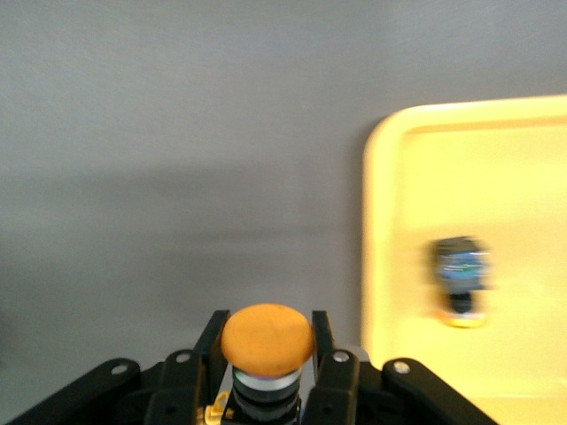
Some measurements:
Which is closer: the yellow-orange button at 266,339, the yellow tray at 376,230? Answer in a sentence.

Weighing the yellow-orange button at 266,339 against the yellow tray at 376,230 for camera distance, the nearer is the yellow-orange button.

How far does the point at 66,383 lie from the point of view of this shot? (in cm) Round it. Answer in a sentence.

From the lens, the point at 66,383 is about 40 cm away.

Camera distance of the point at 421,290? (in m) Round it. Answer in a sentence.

Seen from the camera, the point at 421,290 lies at a depth of 0.32 m.

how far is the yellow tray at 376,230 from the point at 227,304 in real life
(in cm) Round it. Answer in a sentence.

The straight-line distance between the point at 227,304 and the yellow tray at 376,230 is 17 cm.

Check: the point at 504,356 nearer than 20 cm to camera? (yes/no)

no

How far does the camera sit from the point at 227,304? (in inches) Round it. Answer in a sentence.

The point at 227,304 sits 14 in from the camera.

